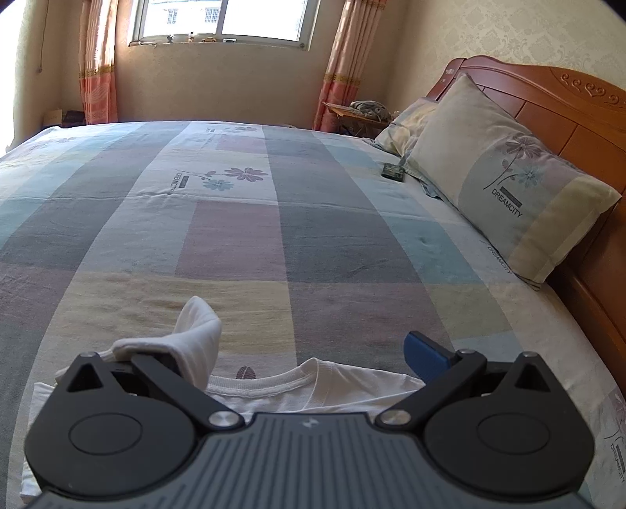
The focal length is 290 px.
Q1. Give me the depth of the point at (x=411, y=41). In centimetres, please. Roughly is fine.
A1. About 157 centimetres

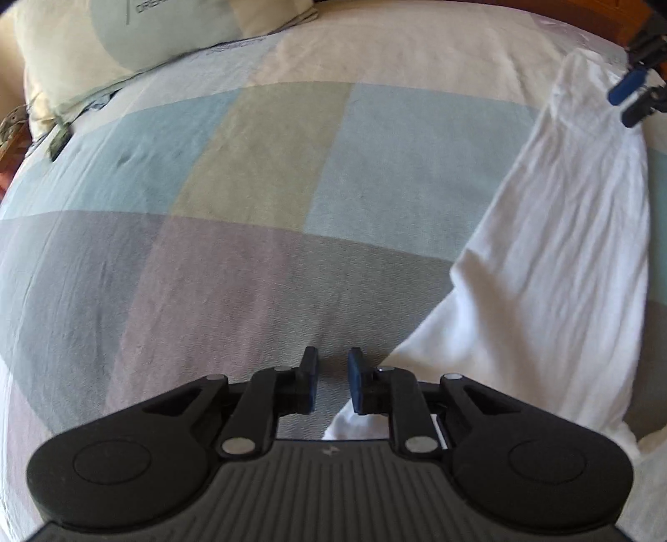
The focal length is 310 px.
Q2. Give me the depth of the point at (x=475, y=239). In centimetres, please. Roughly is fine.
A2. About 17 centimetres

